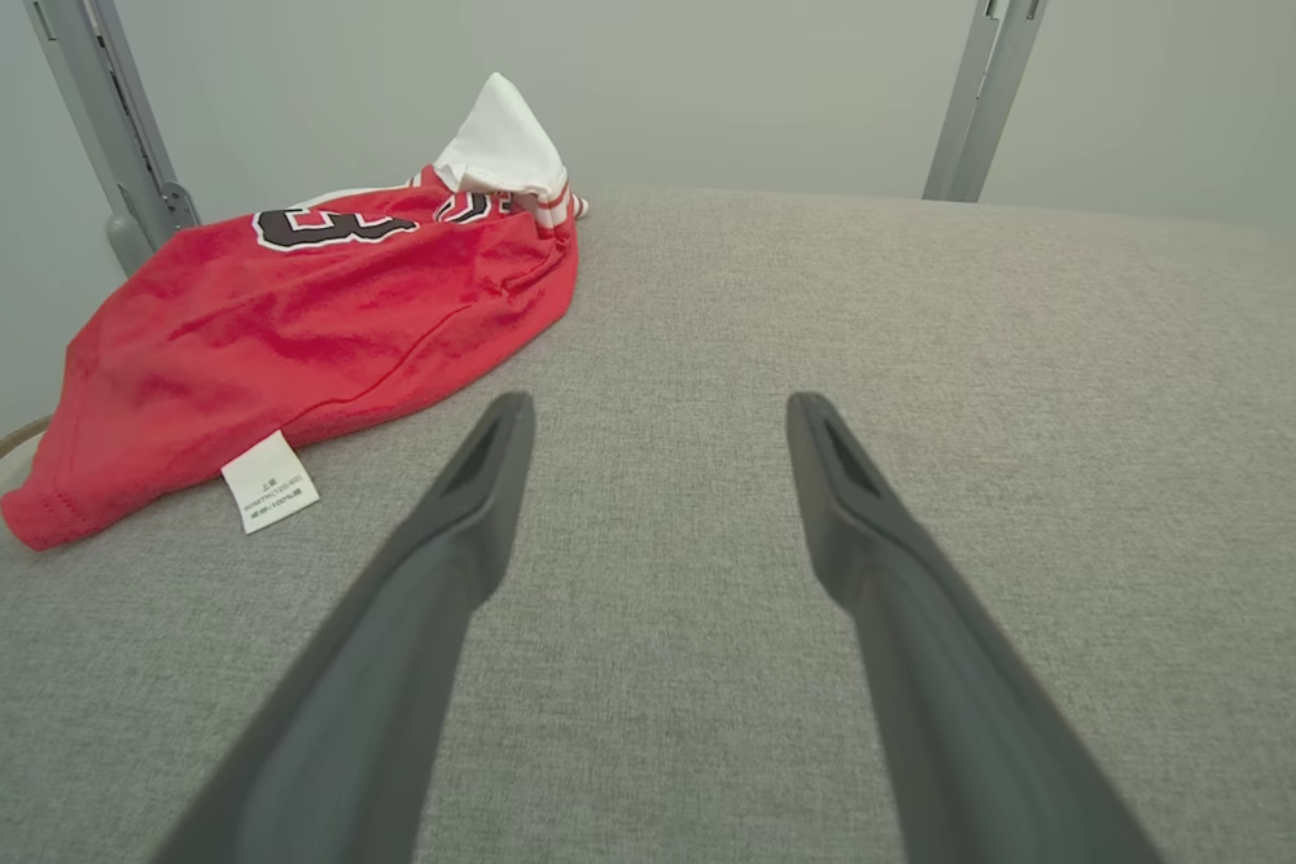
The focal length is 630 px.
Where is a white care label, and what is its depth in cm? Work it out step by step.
Location: (268, 479)
Edge pixels: (235, 497), (301, 464)
Size in pixels = sqrt((301 - 235)^2 + (497 - 464)^2) = 74 px
True size ≈ 2.6 cm
Distance from the camera = focal length * true size / size in pixels = 630 * 2.6 / 74 = 22.1 cm
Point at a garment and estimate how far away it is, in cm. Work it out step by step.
Location: (320, 311)
Edge pixels: (37, 453), (567, 186)
Size in pixels = sqrt((567 - 37)^2 + (453 - 186)^2) = 593 px
True size ≈ 27.8 cm
Distance from the camera = focal length * true size / size in pixels = 630 * 27.8 / 593 = 29.5 cm
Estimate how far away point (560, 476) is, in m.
0.242
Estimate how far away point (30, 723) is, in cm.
17.5
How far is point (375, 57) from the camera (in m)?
0.731
